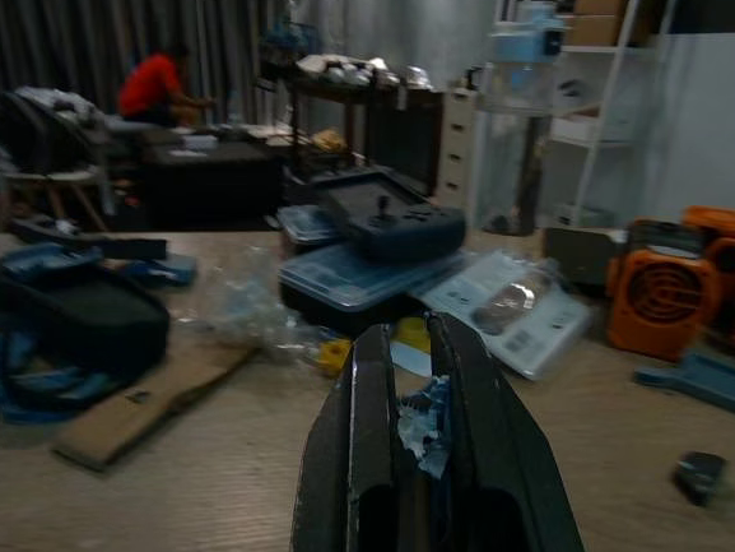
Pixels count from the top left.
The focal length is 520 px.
true distance point (119, 286) to point (610, 332) (m): 0.395
viewer distance to the small blue-white crumpled scrap @ (423, 427) (m): 0.085
lens-to-point (548, 474) distance (m): 0.070
